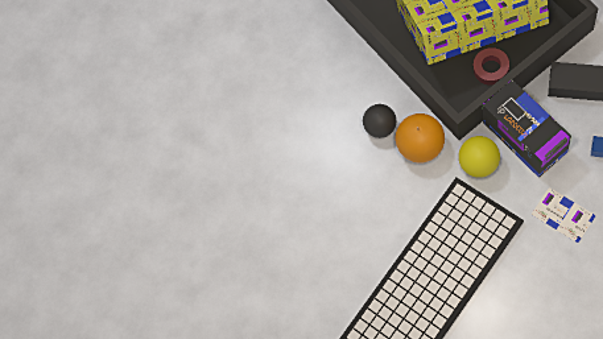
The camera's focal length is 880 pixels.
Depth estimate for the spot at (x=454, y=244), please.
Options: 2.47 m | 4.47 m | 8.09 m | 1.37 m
1.37 m

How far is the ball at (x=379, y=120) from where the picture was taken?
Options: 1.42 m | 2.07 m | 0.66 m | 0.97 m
1.42 m

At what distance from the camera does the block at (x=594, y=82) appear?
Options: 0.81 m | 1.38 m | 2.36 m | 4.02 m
1.38 m

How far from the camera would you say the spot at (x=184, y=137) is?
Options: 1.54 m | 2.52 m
1.54 m

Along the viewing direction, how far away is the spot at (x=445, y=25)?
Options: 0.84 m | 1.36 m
1.36 m

